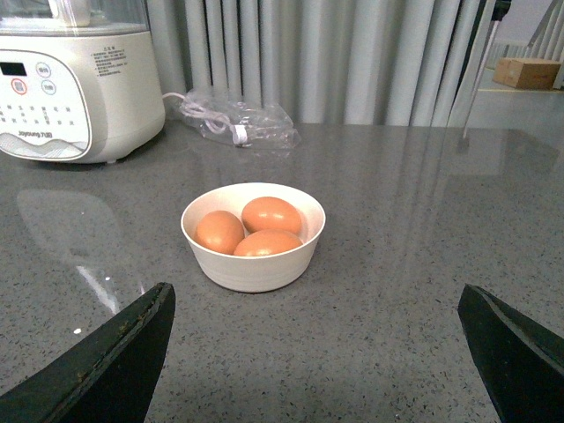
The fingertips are 0.126 metres off the table.
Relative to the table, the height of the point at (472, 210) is 0.000 metres.
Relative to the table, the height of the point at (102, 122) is 0.073 metres.
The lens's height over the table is 0.196 metres.
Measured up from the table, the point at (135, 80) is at 0.115 metres.
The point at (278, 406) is 0.000 metres above the table.
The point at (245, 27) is 0.174 metres above the table.
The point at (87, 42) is 0.165 metres above the table.
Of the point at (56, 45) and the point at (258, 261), the point at (56, 45) is higher.
